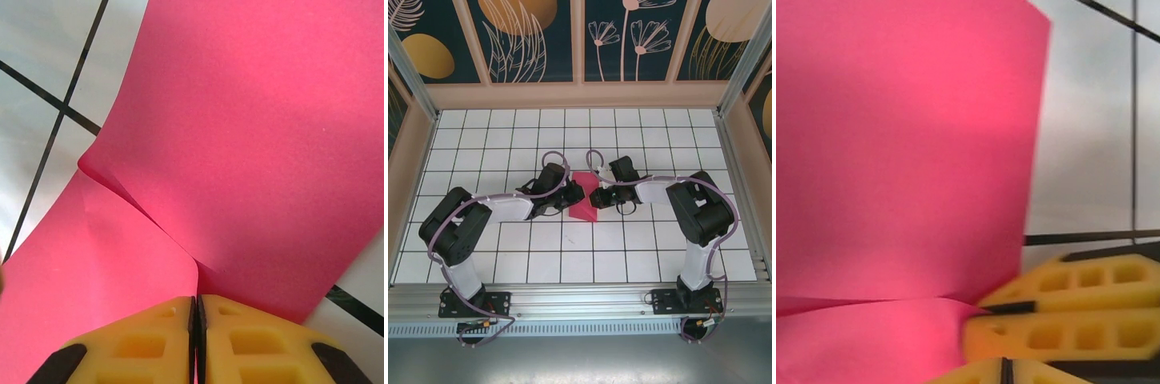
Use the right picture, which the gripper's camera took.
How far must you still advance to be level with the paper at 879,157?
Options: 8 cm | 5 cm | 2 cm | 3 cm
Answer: 5 cm
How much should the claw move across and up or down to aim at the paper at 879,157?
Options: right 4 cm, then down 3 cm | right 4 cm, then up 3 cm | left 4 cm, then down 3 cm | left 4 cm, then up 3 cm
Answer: left 4 cm, then up 3 cm
